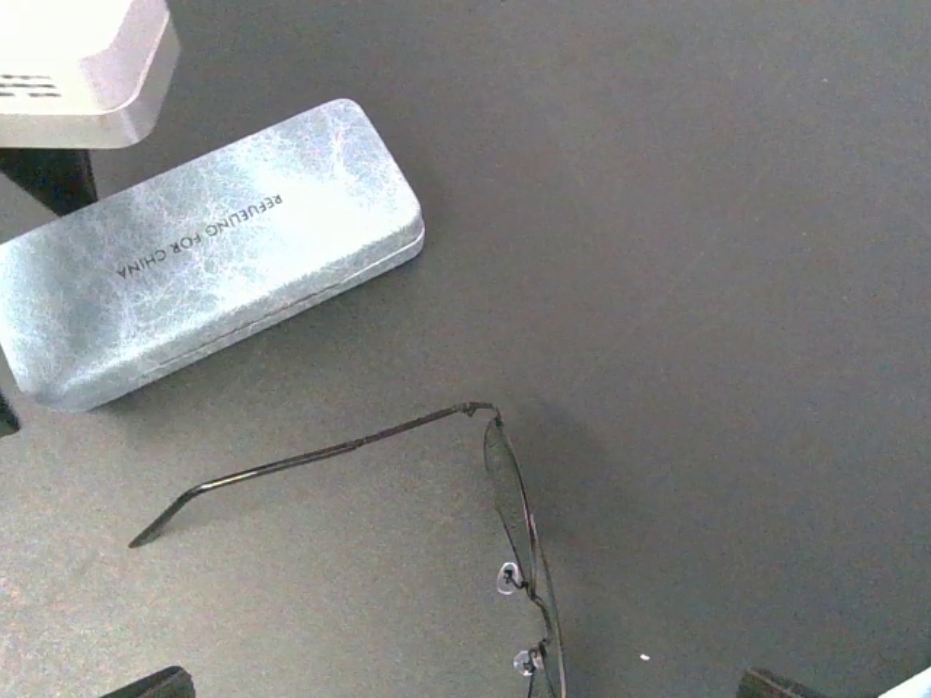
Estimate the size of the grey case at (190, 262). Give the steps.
Physical size ≈ 15.7 cm
Edge pixels: (2, 346), (398, 170)
Size in the image = √((398 − 2)² + (346 − 170)²) = 433 px
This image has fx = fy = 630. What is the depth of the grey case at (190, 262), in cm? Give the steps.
Depth = focal length × physical size / size in the image = 630 × 15.7 / 433 = 22.8 cm
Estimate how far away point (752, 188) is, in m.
0.301
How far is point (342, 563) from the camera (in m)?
0.238
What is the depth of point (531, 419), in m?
0.260
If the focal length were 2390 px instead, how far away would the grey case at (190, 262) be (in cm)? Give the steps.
Depth = focal length × physical size / size in the image = 2390 × 15.7 / 433 = 86.7 cm
